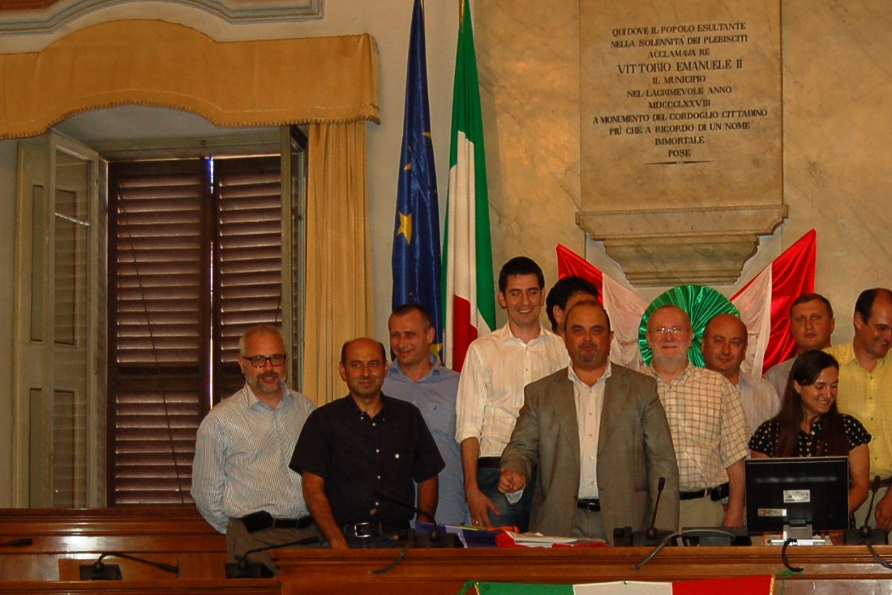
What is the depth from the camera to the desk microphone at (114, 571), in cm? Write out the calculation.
Edge pixels: (79, 573), (178, 567)
Real span across the view ≈ 35.6 cm
Span in the image = √((178 - 79)² + (573 - 567)²) = 99 px
Focal length ≈ 1410 px
Distance from the camera = focal length × real span / span in the image = 1410 × 35.6 / 99 = 507.0 cm
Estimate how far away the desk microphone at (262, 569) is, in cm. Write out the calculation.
Edge pixels: (224, 565), (322, 542)
Real span across the view ≈ 36.7 cm
Span in the image = √((322 - 224)² + (565 - 542)²) = 101 px
Distance from the camera = focal length × real span / span in the image = 1410 × 36.7 / 101 = 512.3 cm
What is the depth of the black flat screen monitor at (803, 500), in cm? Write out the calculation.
Edge pixels: (745, 494), (848, 494)
Real span across the view ≈ 33.0 cm
Span in the image = 848 - 745 = 103 px
Distance from the camera = focal length × real span / span in the image = 1410 × 33.0 / 103 = 451.7 cm
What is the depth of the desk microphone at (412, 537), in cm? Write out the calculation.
Edge pixels: (374, 491), (463, 545)
Real span across the view ≈ 34.5 cm
Span in the image = √((463 - 374)² + (545 - 491)²) = 104 px
Distance from the camera = focal length × real span / span in the image = 1410 × 34.5 / 104 = 467.7 cm
